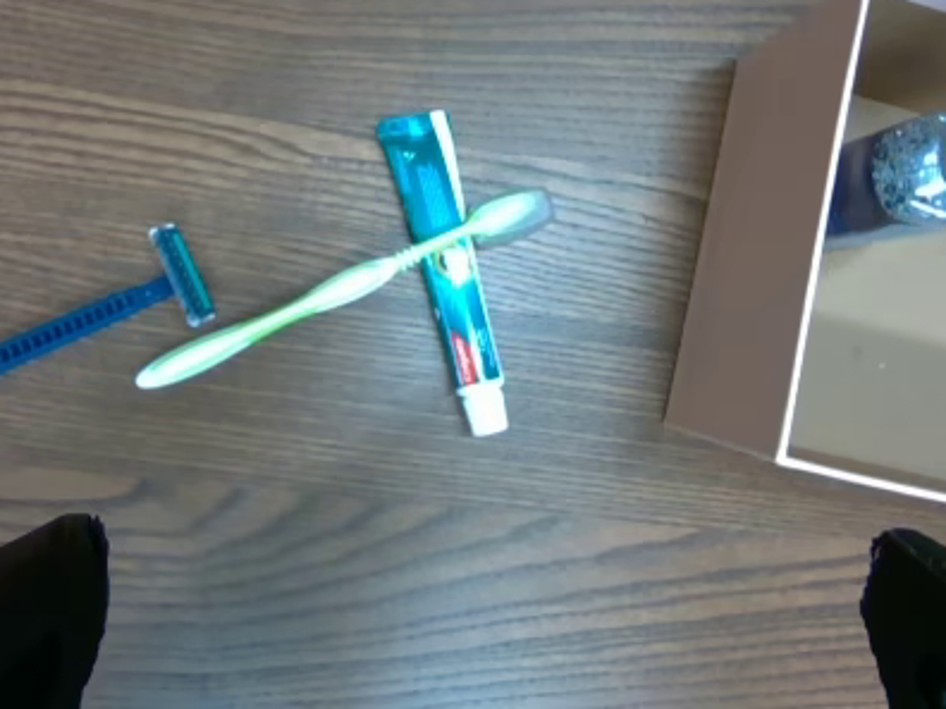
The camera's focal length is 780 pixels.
Suppose someone mistakenly exchanged the positions of the small toothpaste tube @ (412, 134) and the blue razor @ (180, 282). Would the blue razor @ (180, 282) end up on the right or left of the small toothpaste tube @ (412, 134) from this camera's view?
Right.
If the blue razor @ (180, 282) were turned to face away from the toothbrush @ (514, 216), which way would it face in the image, left or right?
Left.
